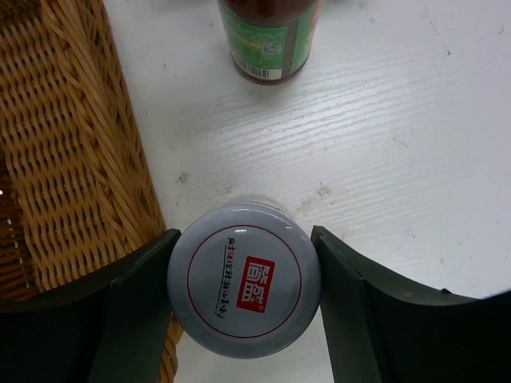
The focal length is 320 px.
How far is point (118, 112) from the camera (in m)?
0.18
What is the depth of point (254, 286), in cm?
11.0
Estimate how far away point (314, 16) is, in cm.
14.9
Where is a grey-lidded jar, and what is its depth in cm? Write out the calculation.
Pixel: (243, 278)
Edge pixels: (209, 213), (280, 349)
Apparent size = sqrt((280 - 209)^2 + (349 - 213)^2) = 153 px
Physical size: about 5.5 cm
Depth = focal length * physical size / apparent size = 320 * 5.5 / 153 = 11.5 cm
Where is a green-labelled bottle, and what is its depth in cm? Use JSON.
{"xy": [271, 41], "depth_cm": 15.0}
